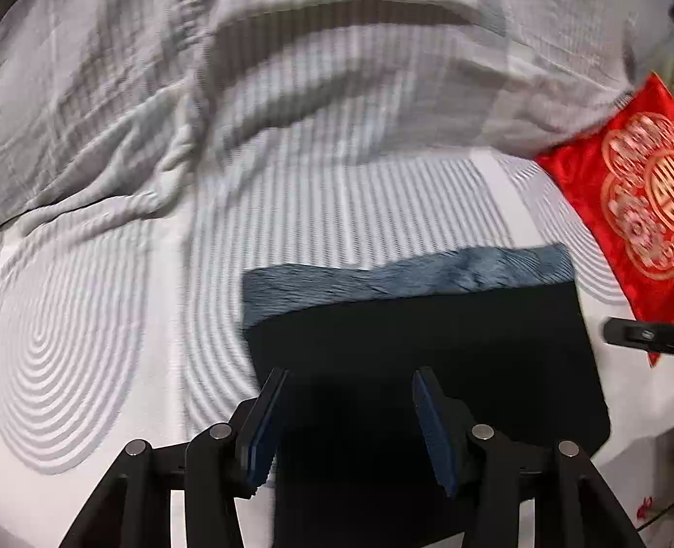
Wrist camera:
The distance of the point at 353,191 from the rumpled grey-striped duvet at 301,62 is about 0.155 m.
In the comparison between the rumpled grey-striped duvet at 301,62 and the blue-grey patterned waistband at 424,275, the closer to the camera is the blue-grey patterned waistband.
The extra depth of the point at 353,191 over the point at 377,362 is 0.155 m.
